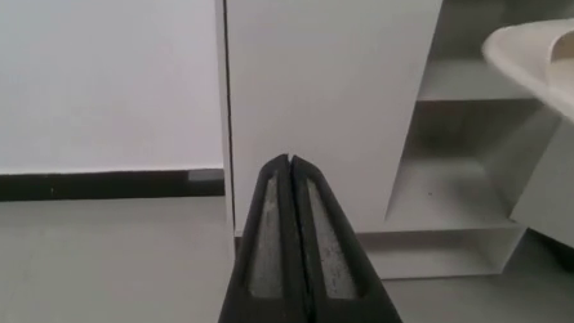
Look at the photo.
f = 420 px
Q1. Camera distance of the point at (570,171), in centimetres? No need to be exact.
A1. 48cm or so.

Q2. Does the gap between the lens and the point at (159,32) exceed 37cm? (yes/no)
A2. Yes.

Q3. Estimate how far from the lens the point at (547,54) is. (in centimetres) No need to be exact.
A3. I'd say 30cm.

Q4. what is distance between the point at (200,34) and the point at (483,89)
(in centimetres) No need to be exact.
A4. 35cm

